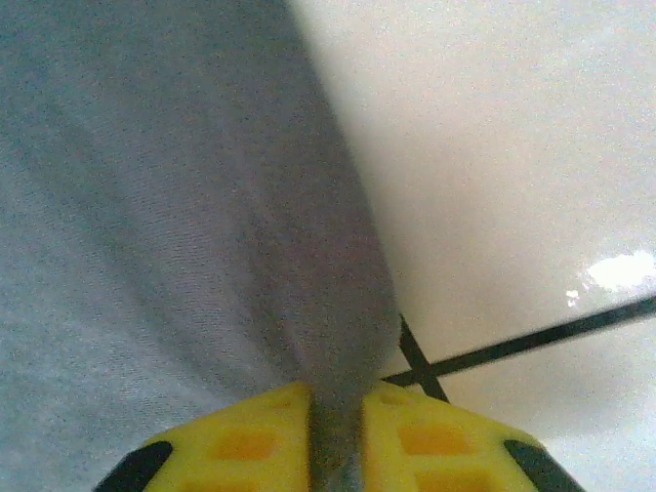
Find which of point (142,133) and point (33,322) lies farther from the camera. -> point (33,322)
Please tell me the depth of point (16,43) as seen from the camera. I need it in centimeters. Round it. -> around 8 cm
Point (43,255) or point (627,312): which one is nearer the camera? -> point (627,312)
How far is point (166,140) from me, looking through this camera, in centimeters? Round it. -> around 8 cm
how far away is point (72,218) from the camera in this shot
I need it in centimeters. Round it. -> around 9 cm
